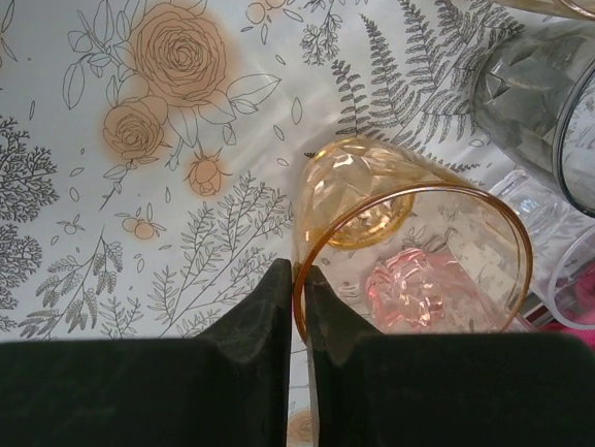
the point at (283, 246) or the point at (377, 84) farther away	The point at (283, 246).
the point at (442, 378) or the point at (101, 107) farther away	The point at (101, 107).
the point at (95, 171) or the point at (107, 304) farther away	The point at (107, 304).
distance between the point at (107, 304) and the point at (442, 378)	23 centimetres.
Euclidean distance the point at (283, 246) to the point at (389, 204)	6 centimetres.
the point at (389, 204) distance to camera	21 centimetres.
